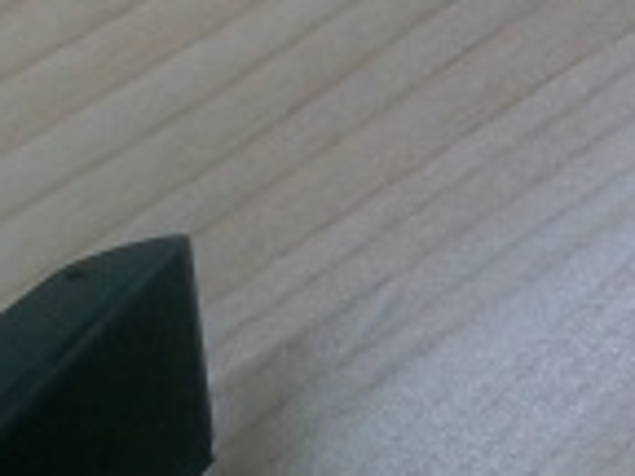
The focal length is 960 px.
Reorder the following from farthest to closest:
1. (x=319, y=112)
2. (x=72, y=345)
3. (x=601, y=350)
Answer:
1. (x=319, y=112)
2. (x=601, y=350)
3. (x=72, y=345)

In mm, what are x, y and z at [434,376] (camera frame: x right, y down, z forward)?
(13, 16, 108)

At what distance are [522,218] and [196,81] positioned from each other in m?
0.047

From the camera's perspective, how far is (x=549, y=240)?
111mm

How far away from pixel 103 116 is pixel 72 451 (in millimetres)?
67

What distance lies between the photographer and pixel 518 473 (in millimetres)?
101

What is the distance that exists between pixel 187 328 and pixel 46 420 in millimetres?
20

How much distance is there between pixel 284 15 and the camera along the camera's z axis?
0.437ft

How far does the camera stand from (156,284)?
84mm

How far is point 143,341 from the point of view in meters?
0.083

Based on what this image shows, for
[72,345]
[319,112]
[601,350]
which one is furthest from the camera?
[319,112]

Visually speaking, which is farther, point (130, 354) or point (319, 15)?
point (319, 15)

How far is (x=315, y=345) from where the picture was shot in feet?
0.370

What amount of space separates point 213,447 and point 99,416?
0.034 meters

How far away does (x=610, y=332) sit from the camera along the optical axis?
10.5 cm

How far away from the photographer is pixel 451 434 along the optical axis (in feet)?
0.344

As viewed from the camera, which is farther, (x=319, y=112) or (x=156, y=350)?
(x=319, y=112)

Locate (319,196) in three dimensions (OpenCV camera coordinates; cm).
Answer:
(0.1, -0.5, 12.1)

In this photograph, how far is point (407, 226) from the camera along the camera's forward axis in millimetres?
116

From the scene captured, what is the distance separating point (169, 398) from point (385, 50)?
6.0cm

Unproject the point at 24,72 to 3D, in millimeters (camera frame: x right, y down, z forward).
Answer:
(-38, -22, 138)

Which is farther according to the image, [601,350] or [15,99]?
[15,99]
